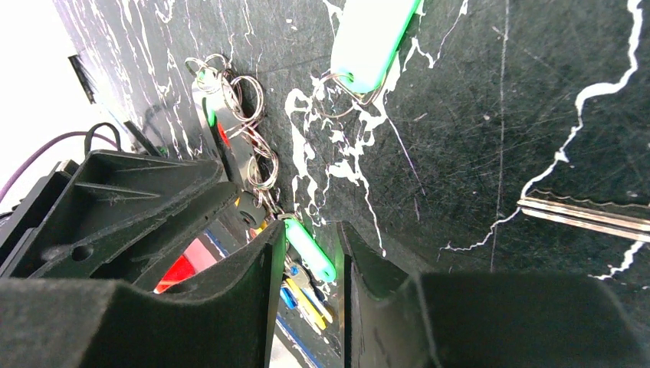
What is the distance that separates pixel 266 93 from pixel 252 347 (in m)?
0.124

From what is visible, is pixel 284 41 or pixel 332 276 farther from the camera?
pixel 332 276

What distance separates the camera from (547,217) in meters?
0.092

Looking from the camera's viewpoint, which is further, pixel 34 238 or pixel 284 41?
pixel 34 238

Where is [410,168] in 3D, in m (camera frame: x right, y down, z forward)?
(0.031, -0.007, 0.122)

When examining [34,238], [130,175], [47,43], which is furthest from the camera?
[47,43]

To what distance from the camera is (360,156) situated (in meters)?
0.139

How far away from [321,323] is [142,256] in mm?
136

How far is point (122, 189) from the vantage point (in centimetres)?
18.7

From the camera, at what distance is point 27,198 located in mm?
182

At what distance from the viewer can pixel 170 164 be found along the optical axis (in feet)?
0.645

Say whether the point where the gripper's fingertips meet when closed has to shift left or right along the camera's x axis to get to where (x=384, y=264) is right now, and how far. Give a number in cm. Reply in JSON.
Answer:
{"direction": "right", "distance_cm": 2.4}

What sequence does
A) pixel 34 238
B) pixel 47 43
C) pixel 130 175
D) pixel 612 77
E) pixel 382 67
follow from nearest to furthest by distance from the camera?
pixel 612 77
pixel 382 67
pixel 34 238
pixel 130 175
pixel 47 43

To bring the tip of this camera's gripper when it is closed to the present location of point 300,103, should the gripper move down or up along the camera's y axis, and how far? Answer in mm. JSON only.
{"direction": "up", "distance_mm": 56}

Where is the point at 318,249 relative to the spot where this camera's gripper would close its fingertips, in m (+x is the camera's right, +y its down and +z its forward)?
(0.003, 0.021, 0.057)

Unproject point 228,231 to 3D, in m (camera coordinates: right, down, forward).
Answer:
(-0.103, 0.046, 0.352)

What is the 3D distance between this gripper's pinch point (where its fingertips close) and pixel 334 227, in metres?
0.036

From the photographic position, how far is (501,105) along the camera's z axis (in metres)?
0.087

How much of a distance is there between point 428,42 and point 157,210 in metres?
0.157

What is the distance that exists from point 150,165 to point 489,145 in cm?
18.5

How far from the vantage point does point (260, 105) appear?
0.179 meters

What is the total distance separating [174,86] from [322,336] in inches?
9.55

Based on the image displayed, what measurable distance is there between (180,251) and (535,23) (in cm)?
19.8

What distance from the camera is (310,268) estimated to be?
0.758ft

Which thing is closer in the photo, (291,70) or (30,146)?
(291,70)

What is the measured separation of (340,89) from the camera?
13.0 centimetres

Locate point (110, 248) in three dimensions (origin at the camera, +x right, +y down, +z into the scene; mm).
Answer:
(-111, 32, 170)
